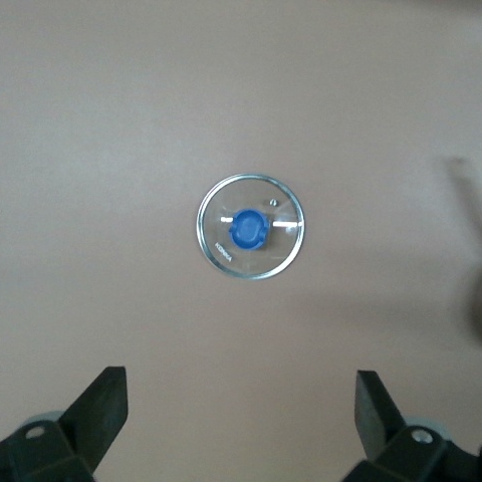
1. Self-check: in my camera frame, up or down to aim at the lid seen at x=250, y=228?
Up in the wrist-cam view.
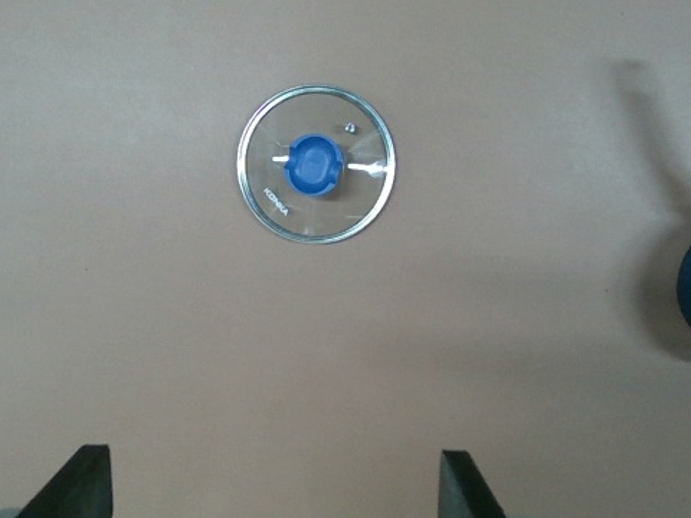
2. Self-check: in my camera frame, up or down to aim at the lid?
Up in the wrist-cam view.
